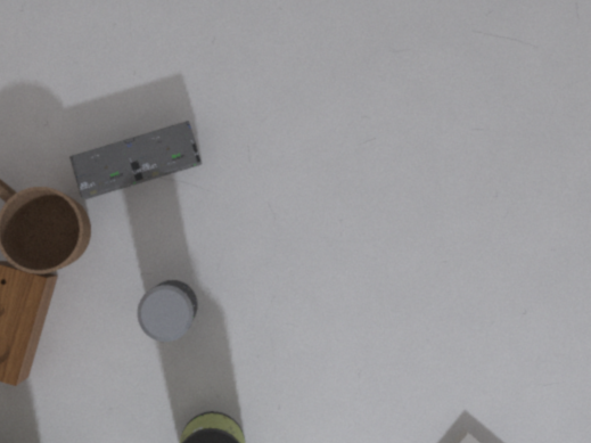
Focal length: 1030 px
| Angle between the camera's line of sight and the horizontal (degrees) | 86 |
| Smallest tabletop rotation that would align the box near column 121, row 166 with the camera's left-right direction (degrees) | 17 |
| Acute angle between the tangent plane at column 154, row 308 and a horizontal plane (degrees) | 0 |
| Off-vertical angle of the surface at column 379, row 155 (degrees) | 90 |
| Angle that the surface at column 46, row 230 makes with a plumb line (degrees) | 90 |
